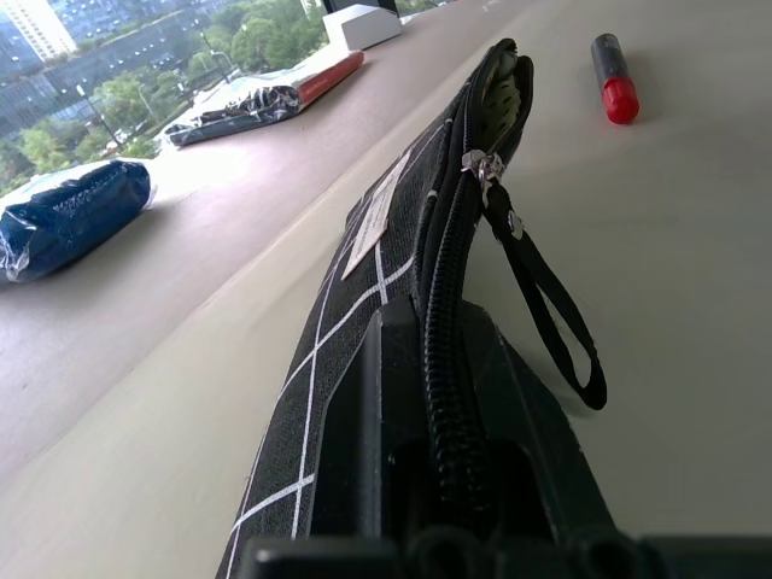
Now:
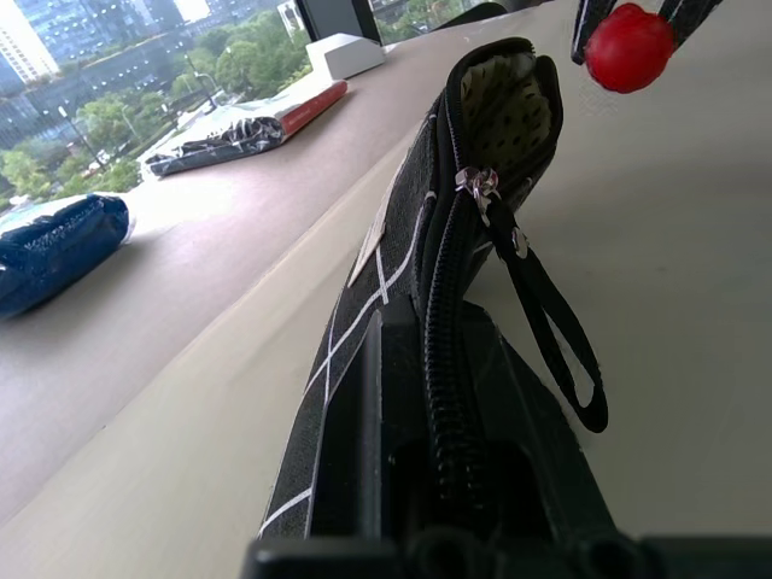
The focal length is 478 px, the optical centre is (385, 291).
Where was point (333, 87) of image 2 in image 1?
[350, 57]
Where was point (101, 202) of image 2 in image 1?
[124, 167]
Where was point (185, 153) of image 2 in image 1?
[203, 123]
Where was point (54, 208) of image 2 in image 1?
[80, 172]
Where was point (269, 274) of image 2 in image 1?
[287, 232]
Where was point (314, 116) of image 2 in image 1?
[330, 86]
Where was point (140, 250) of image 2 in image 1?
[161, 214]
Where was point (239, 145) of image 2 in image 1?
[257, 114]
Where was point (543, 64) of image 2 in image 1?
moved
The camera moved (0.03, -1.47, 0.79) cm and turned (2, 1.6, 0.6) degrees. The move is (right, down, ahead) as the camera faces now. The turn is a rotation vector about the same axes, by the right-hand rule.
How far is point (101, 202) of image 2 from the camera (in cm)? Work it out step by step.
Match in image 1: (124, 167)
Lens distortion: small
Corrected for the turn = (124, 167) rotated by (-2, -1.6, -0.6) degrees = (107, 186)
Parallax in y = 186 - 202 = -16 px
Pixels from centre = 186 - 291 = -105 px
Depth = (focal length · move down - pixels from centre · move ahead) / parallax = (478 · (-1.47) - (-105) · 0.79) / (-16) = (-702.66 - (-82.95)) / (-16) = -619.71 / (-16) = 38.7 cm
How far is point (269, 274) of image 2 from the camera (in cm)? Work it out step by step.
Match in image 1: (287, 232)
Lens distortion: small
Corrected for the turn = (287, 232) rotated by (-2, -1.6, -0.6) degrees = (273, 250)
Parallax in y = 250 - 274 = -24 px
Pixels from centre = 250 - 291 = -41 px
Depth = (focal length · move down - pixels from centre · move ahead) / parallax = (478 · (-1.47) - (-41) · 0.79) / (-24) = (-702.66 - (-32.39)) / (-24) = -670.27 / (-24) = 27.9 cm
